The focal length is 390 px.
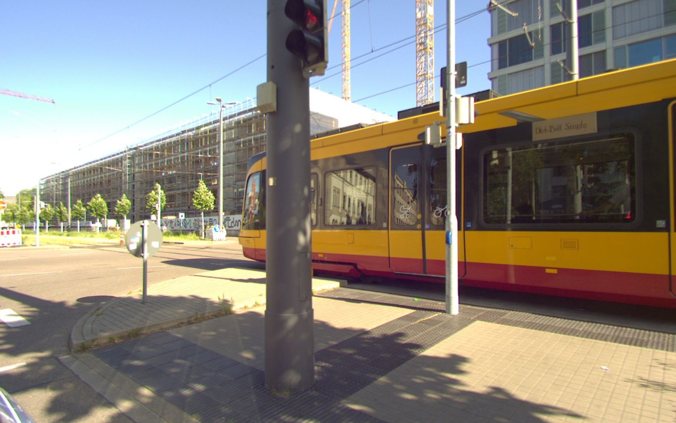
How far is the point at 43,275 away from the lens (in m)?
11.2

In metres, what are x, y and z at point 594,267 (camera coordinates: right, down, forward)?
(3.44, 0.73, 5.43)

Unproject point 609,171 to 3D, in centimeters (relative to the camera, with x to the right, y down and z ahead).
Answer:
(356, -51, 534)

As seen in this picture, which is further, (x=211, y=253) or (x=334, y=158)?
(x=211, y=253)

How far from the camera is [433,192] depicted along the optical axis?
696cm

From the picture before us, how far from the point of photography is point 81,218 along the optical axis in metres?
64.4

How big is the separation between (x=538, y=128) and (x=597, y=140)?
2.50 feet

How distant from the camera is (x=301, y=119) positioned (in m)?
3.23

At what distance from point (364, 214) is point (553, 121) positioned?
3.66 meters

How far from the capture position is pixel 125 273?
11.5 m

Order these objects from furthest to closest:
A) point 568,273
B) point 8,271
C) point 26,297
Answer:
point 8,271
point 26,297
point 568,273

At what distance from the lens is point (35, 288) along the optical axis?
342 inches

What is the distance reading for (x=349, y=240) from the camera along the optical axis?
27.2 ft

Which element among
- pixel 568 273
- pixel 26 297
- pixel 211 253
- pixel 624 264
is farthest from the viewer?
pixel 211 253

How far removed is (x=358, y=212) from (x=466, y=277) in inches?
110

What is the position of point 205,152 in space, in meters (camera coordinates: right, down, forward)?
(-26.14, -11.25, 76.16)

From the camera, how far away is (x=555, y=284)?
573cm

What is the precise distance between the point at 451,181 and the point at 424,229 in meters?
1.75

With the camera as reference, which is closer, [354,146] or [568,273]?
[568,273]

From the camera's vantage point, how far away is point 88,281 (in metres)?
9.79

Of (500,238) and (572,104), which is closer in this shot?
(572,104)

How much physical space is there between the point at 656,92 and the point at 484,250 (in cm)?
294

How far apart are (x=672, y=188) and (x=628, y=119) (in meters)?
0.96
